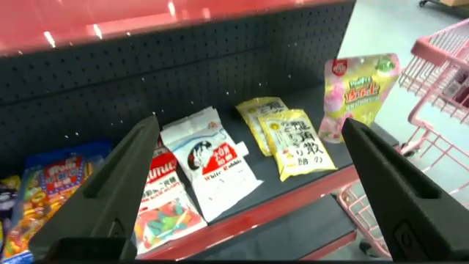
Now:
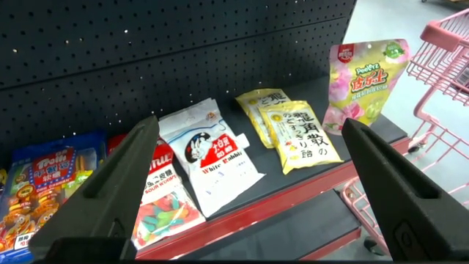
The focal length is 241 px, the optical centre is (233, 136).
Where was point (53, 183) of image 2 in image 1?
[64, 189]
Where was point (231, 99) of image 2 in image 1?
[232, 107]
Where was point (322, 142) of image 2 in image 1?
[318, 150]
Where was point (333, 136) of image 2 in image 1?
[328, 143]
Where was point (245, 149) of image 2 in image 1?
[245, 157]
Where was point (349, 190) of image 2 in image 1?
[346, 194]
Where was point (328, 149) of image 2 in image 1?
[323, 157]
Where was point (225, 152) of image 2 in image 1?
[225, 160]
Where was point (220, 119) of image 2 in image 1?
[221, 128]
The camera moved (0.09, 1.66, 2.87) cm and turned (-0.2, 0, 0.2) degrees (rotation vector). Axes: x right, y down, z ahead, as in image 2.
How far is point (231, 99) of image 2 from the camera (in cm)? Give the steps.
Same point in image 1: (232, 107)
Lens distortion: small
Without the rotation = (232, 107) rotated by (0.2, 0, -0.2) degrees = (232, 106)
Disparity in y = 106 − 99 = 7 px, too small to triangulate
Depth ≈ 64.7 cm
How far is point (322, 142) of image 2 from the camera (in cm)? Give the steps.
Same point in image 1: (318, 150)
Lens distortion: small
Without the rotation = (318, 150) rotated by (0.2, 0, -0.2) degrees = (318, 149)
Disparity in y = 149 − 142 = 7 px, too small to triangulate
Depth ≈ 52.5 cm
